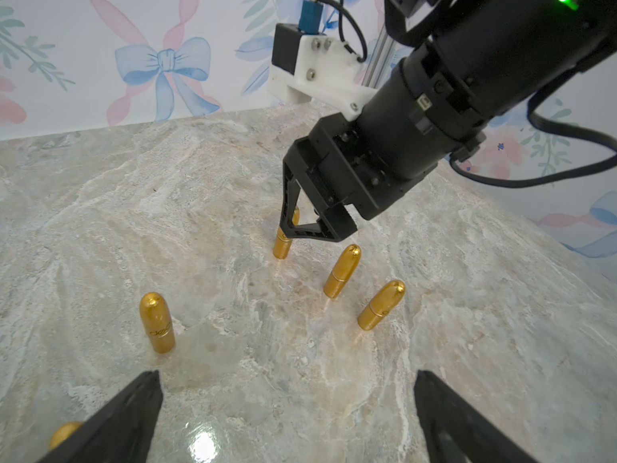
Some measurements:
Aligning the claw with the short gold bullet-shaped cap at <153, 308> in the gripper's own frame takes 3.6 inches to the left and 1.6 inches down.
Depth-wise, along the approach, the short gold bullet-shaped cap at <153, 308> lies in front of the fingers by 3.1 inches.
